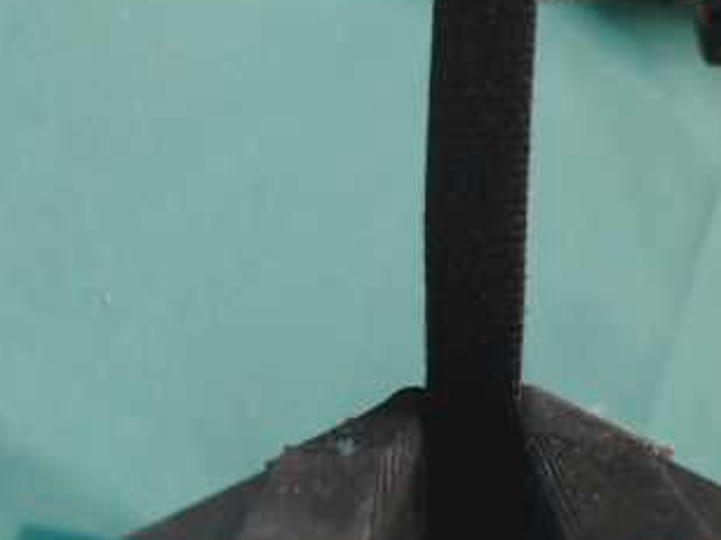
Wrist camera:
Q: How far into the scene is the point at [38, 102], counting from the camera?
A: 40 cm.
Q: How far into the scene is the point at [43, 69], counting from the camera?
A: 41 cm.
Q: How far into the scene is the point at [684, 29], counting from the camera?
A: 60 cm.
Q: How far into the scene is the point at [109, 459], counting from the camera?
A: 36 cm.
